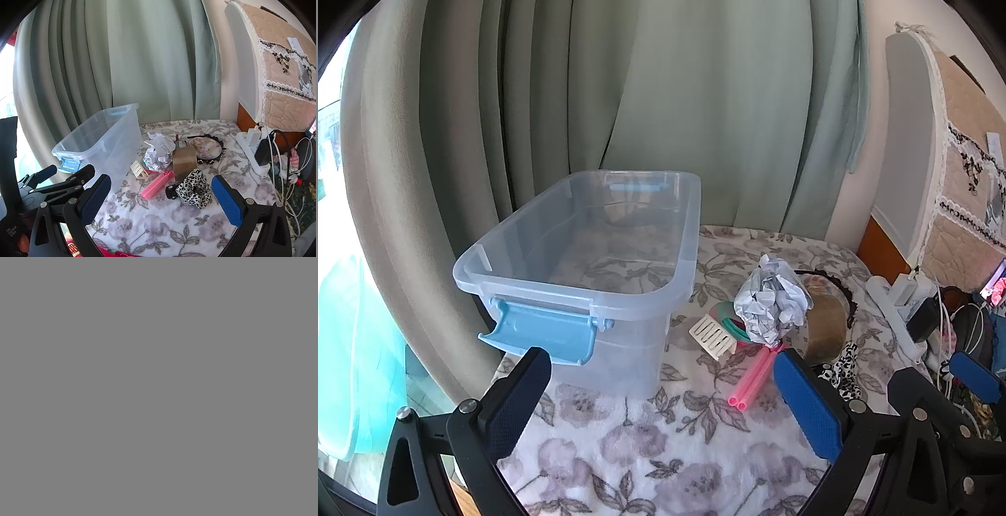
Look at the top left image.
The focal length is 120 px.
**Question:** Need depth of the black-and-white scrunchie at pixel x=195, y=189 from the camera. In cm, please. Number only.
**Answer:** 24.5

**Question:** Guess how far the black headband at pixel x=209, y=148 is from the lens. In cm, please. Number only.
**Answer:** 36.3

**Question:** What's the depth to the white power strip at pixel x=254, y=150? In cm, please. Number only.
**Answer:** 27.0

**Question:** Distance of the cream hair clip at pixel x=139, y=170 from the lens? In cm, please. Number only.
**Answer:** 32.6

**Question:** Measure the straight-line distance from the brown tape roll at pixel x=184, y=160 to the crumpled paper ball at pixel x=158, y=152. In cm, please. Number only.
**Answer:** 6.7

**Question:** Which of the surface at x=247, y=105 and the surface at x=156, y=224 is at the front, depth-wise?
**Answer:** surface at x=156, y=224

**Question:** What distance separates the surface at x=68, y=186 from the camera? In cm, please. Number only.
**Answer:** 9.0

